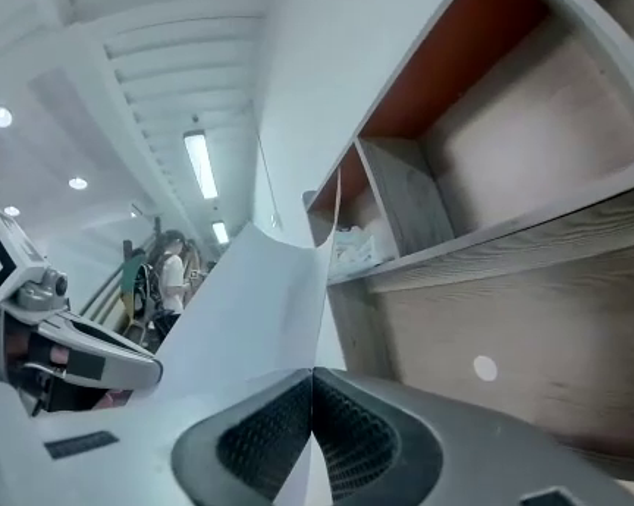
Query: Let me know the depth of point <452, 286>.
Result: About 35.6 centimetres
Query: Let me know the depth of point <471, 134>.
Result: About 26.9 centimetres
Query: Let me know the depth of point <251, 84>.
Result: About 164.4 centimetres
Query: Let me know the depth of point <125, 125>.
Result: About 136.4 centimetres
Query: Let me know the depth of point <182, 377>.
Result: About 15.0 centimetres
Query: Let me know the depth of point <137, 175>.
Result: About 197.8 centimetres
